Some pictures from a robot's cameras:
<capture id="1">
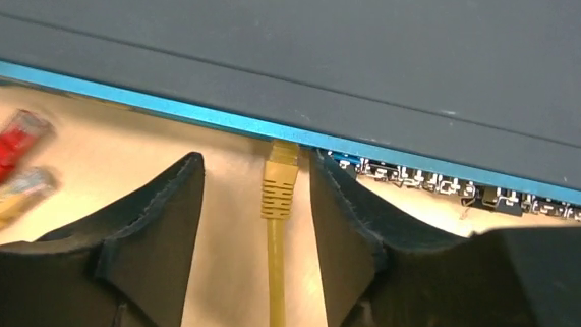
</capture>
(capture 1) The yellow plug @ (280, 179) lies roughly 1.3 cm from the fingertips.
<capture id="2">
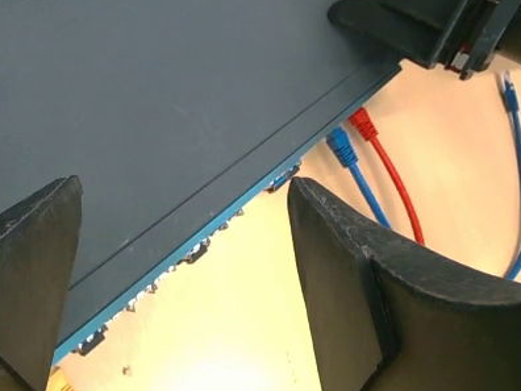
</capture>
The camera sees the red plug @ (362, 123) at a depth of 37.2 cm.
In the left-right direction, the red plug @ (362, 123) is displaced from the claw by 12.0 cm to the right.
